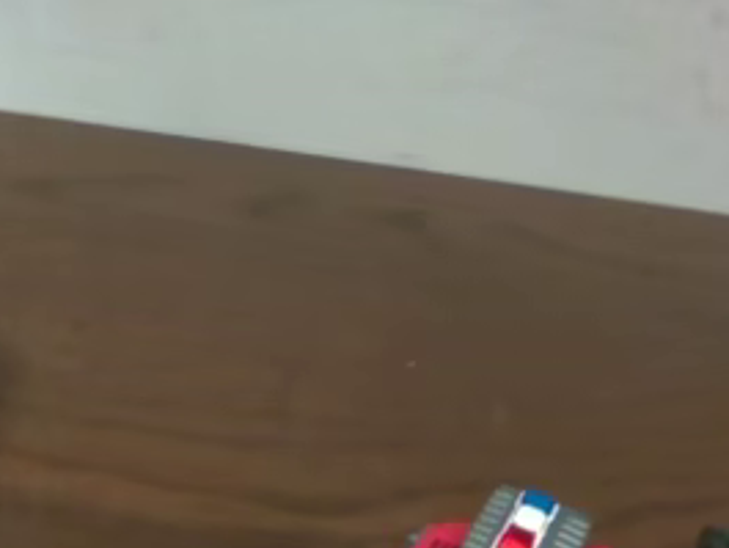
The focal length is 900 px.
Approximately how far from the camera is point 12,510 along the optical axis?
0.299 metres

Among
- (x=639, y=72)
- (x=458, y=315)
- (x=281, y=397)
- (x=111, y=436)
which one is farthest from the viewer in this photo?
(x=639, y=72)

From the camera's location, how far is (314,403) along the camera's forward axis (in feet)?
1.270

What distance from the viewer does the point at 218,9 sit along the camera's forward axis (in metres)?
0.554

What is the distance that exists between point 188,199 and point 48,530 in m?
0.262

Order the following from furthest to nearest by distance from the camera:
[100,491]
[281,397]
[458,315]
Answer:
[458,315]
[281,397]
[100,491]

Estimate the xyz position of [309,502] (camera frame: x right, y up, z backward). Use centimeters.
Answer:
(-2.2, -8.5, -33.5)

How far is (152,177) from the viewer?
53.7cm

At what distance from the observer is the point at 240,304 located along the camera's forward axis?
0.441 m

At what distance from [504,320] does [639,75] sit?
0.227 meters

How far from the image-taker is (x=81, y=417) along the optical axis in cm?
34.7

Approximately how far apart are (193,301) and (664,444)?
0.734 feet

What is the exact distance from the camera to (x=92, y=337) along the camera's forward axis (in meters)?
0.392

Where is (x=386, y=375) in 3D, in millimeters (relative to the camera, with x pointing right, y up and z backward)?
(9, -47, -415)

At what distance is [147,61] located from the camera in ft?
1.862

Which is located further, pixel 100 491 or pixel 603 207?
pixel 603 207

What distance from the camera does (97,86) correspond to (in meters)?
0.573

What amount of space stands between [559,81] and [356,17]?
141 mm

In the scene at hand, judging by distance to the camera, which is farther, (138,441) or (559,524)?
(138,441)

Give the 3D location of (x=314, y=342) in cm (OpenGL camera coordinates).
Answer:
(-2.5, -3.3, -42.7)

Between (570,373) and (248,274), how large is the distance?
0.548 ft

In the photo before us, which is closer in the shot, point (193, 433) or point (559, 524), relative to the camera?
point (559, 524)

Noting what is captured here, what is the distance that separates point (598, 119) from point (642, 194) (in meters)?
0.069
